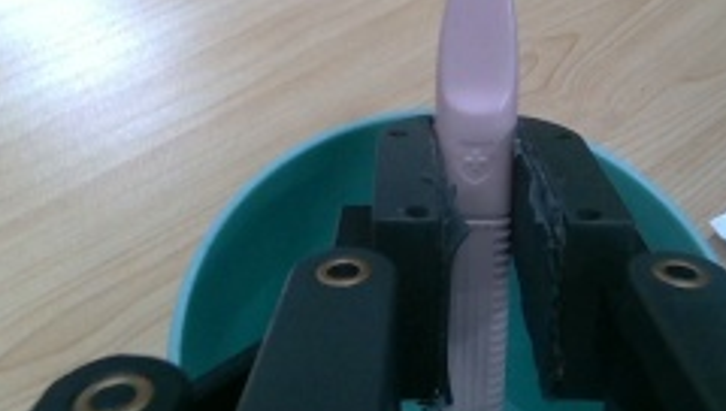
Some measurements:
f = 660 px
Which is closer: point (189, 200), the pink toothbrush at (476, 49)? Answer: The pink toothbrush at (476, 49).
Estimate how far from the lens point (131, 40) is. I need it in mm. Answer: Around 284 millimeters.
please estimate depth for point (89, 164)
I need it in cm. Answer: Around 24.5 centimeters.
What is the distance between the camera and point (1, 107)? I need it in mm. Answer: Around 263 millimeters.
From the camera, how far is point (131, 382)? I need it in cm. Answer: Around 6.6 centimeters.
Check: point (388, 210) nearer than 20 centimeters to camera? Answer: Yes.
